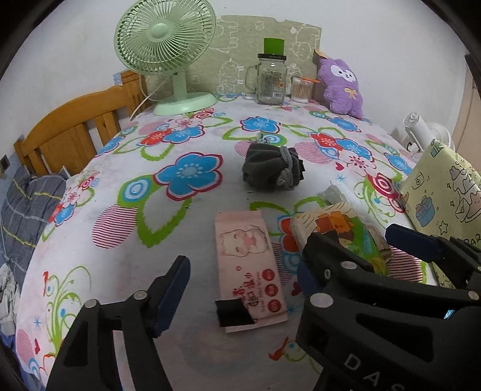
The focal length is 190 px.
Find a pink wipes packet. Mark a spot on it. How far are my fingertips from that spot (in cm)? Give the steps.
Where the fingertips would meet: pixel (242, 258), depth ~ 13.1 cm
Pink wipes packet: pixel (249, 268), depth ~ 12.0 cm
Forward = object depth - fingertip depth = 12.0 - 13.1 = -1.1 cm
Right of the fingertips ~ 0.5 cm
Down from the fingertips ~ 0.4 cm
Distance = sqrt(forward**2 + right**2 + down**2) = sqrt((-1.1)**2 + 0.5**2 + 0.4**2) = 1.3 cm
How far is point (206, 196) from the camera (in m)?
0.18
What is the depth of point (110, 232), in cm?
14.7
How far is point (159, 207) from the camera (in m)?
0.17
